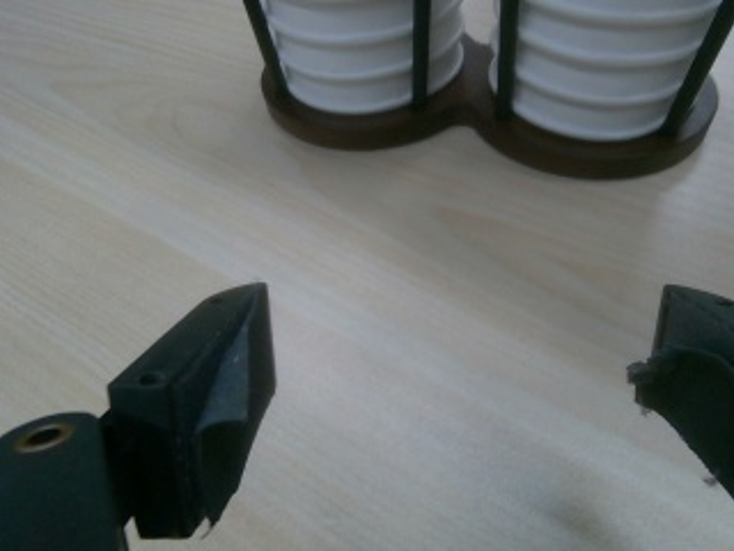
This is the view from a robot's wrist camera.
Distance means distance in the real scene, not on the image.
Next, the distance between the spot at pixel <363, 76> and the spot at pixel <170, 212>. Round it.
approx 4 inches

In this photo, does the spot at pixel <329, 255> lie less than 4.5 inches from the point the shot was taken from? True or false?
false

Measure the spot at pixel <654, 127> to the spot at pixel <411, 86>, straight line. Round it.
I'd say 4 inches.

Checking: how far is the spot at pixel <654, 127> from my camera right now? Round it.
The depth is 7 inches.

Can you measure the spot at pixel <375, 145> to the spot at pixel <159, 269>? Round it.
Around 4 inches, point to point.

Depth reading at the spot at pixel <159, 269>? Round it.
8 inches, roughly.

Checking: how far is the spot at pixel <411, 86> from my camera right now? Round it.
Around 8 inches.

